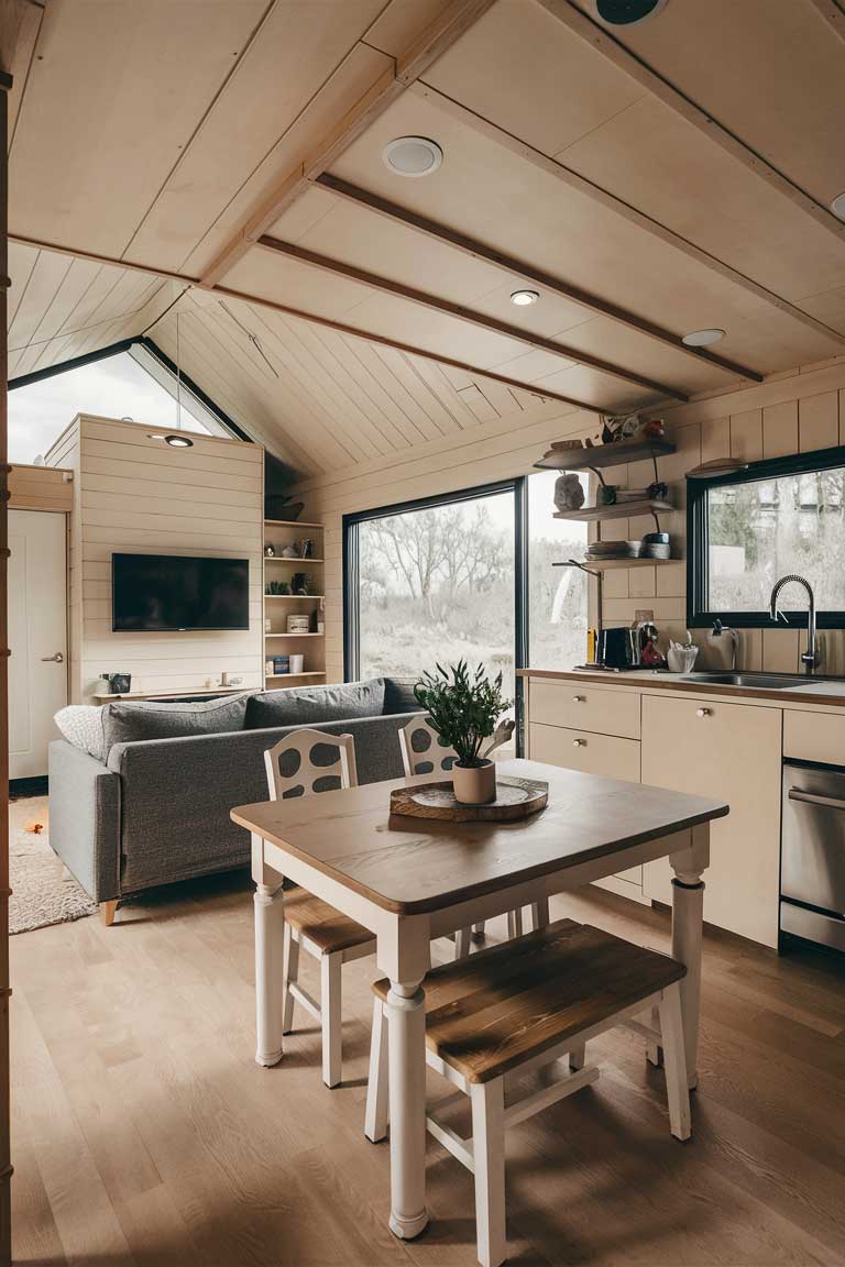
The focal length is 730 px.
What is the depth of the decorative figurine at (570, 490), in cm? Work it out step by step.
Endpoints: (569, 473), (569, 511)
True size ≈ 20.4 cm
Size in pixels = 511 − 473 = 38 px
Depth = focal length × true size / size in pixels = 730 × 20.4 / 38 = 391.9 cm
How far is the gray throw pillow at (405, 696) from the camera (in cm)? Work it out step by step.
Endpoints: (383, 706), (423, 705)
True size ≈ 21.7 cm
Size in pixels = √((423 − 383)² + (706 − 705)²) = 40 px
Depth = focal length × true size / size in pixels = 730 × 21.7 / 40 = 396.0 cm
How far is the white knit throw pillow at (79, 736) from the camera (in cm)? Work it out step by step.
Endpoints: (97, 705), (97, 760)
True size ≈ 24.4 cm
Size in pixels = 760 − 705 = 55 px
Depth = focal length × true size / size in pixels = 730 × 24.4 / 55 = 323.9 cm
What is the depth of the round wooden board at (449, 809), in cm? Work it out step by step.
Endpoints: (389, 802), (547, 799)
True size ≈ 38.9 cm
Size in pixels = √((547 − 389)² + (802 − 799)²) = 158 px
Depth = focal length × true size / size in pixels = 730 × 38.9 / 158 = 179.7 cm
